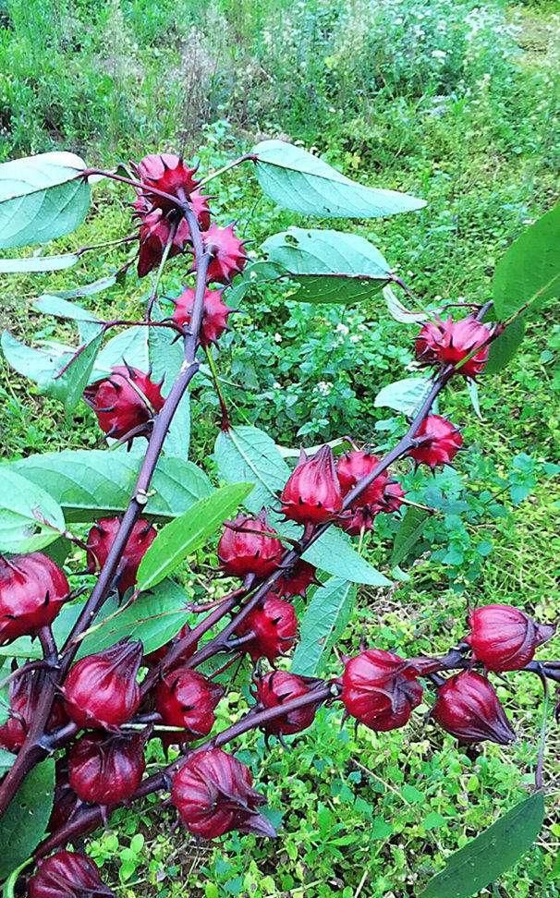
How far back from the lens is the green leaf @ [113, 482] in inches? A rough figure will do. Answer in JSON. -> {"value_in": 21}
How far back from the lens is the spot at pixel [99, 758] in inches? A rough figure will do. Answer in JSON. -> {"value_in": 19}
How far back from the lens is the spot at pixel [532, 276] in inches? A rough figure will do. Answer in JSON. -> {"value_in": 22}
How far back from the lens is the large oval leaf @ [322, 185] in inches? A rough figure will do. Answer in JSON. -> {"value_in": 25}
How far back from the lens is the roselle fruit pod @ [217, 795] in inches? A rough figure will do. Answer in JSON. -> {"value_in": 19}
